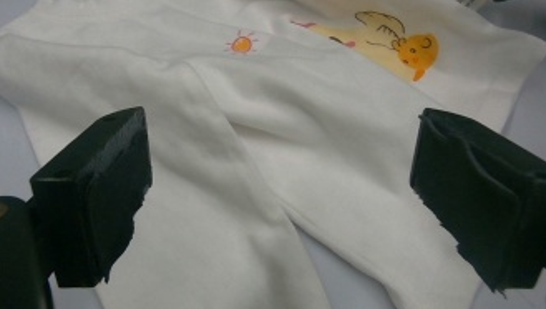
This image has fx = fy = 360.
How far off is point [213, 188] from whoever took this picture? (Unit: millimeters) Tell me briefly. Answer: From where the picture was taken, point [213, 188] is about 183 mm away.
How far off is point [77, 173] from whoever took this picture? (Unit: millimeters) Tell me briefly. Answer: From where the picture was taken, point [77, 173] is about 67 mm away.
How far off is point [24, 113] from whoever took this picture? (Unit: millimeters) Tell me briefly. Answer: From where the picture was taken, point [24, 113] is about 204 mm away.
How far off is point [302, 208] from whoever took this picture? (Unit: millimeters) Tell me briefly. Answer: From where the picture was taken, point [302, 208] is about 182 mm away.
